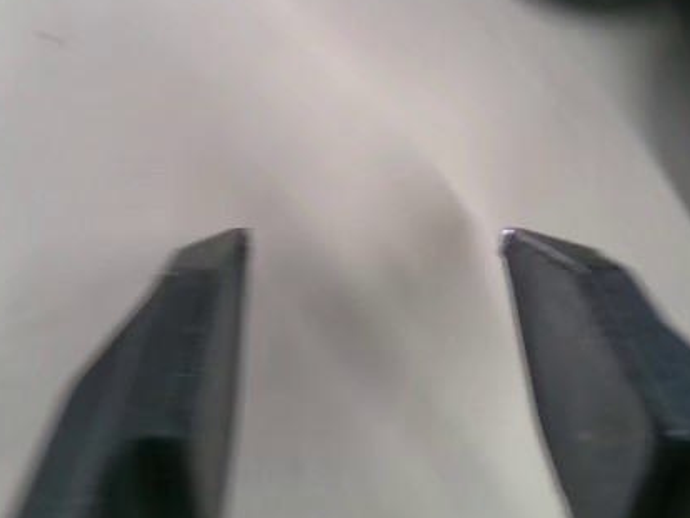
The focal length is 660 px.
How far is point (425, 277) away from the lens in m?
0.12

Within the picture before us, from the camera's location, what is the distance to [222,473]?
77mm

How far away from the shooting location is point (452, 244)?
117mm

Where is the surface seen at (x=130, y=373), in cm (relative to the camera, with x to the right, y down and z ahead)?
(-2.1, 1.2, 6.7)

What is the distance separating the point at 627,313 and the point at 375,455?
4.4 cm

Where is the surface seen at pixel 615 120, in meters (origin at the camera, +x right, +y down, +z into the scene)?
(0.053, -0.027, 0.130)

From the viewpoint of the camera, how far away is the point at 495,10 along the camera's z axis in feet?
0.42

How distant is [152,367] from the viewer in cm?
6.7

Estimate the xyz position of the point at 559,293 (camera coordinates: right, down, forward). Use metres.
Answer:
(0.027, 0.004, 0.084)

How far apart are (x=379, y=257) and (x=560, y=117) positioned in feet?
0.15

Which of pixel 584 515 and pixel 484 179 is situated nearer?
pixel 584 515

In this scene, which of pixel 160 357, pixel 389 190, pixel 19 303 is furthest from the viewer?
pixel 389 190

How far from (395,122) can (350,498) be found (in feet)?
0.21

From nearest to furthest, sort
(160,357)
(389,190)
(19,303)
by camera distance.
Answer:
1. (160,357)
2. (19,303)
3. (389,190)

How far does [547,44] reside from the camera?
5.12 inches

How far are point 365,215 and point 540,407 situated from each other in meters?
0.04

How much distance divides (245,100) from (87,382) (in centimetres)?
6.4

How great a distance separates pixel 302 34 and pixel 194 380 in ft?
0.25

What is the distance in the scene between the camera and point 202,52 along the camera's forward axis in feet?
0.38

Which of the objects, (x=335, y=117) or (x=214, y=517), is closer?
(x=214, y=517)

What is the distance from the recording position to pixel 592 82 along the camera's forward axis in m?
0.13

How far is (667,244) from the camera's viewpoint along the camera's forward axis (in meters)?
0.13
